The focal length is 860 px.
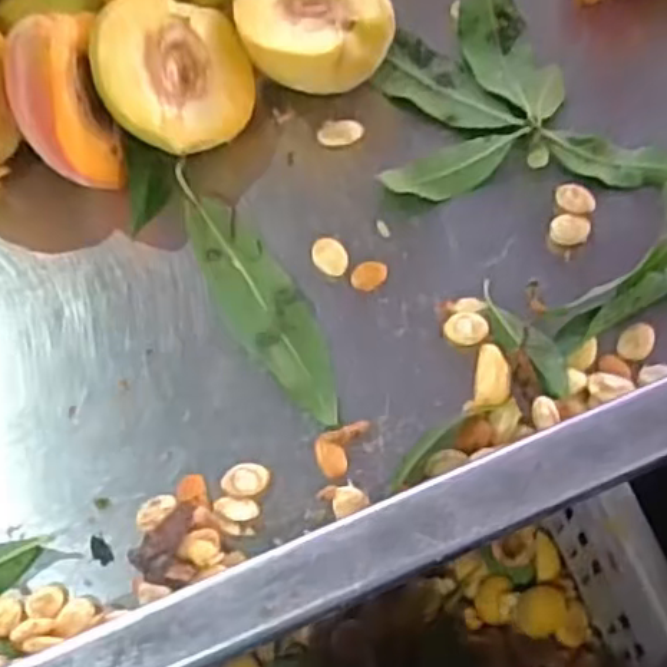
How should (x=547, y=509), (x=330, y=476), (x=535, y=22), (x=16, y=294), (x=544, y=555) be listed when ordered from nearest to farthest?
(x=547, y=509), (x=330, y=476), (x=16, y=294), (x=535, y=22), (x=544, y=555)

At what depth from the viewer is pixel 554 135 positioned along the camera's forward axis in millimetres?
348

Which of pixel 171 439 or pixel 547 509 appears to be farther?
pixel 171 439

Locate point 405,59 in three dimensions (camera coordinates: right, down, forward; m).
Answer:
(0.031, -0.111, 0.376)

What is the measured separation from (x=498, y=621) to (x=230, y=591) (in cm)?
32.6

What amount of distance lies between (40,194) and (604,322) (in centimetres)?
23.6

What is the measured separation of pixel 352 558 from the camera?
24.9cm

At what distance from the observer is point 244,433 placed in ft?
1.040

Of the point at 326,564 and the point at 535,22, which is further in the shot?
the point at 535,22

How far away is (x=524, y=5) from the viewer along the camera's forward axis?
0.391m

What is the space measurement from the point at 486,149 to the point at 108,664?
0.231 m

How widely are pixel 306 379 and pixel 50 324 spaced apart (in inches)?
3.95

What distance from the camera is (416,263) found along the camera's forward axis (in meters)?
0.338

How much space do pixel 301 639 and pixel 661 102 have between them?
387 mm

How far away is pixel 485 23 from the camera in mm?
379

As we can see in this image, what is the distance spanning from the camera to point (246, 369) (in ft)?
1.072

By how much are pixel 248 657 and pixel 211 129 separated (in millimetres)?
344

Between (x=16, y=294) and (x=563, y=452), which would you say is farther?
(x=16, y=294)

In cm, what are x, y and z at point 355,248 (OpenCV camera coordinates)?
(0.9, -3.1, 34.2)

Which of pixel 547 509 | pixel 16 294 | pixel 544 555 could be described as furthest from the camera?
pixel 544 555

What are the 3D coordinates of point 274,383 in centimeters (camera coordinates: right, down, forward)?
(-2.1, 2.0, 32.3)

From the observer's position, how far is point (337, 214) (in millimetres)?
350

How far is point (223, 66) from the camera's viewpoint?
1.170 ft
